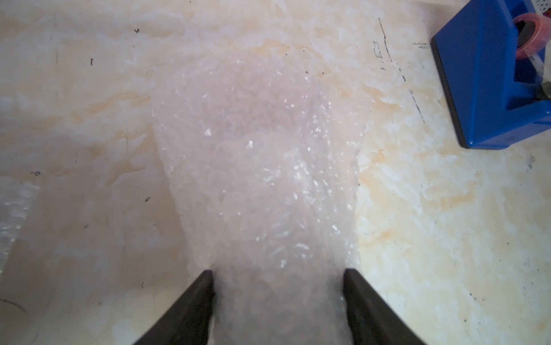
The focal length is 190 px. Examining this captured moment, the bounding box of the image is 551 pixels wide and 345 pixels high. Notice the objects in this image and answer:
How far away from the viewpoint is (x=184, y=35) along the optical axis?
7.45 inches

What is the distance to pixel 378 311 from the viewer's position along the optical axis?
0.07 meters

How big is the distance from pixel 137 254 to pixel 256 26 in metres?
0.23

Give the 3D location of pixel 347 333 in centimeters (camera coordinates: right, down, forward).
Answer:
(3.3, 7.1, 9.0)

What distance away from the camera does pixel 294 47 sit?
212 millimetres

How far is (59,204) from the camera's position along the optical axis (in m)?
0.14

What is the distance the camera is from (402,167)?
7.93 inches

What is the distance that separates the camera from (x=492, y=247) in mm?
200

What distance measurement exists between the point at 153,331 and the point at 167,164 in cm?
12.0

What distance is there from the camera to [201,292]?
0.274 feet

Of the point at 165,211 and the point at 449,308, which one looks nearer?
the point at 165,211

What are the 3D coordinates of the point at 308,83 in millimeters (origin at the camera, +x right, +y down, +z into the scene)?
(32, -86, 203)

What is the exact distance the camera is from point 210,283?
0.09 meters

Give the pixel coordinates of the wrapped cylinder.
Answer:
[262, 164]

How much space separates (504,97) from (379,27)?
15.1 centimetres

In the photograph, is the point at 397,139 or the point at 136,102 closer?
the point at 136,102

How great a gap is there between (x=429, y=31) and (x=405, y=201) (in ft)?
0.78

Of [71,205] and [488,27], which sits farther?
[488,27]
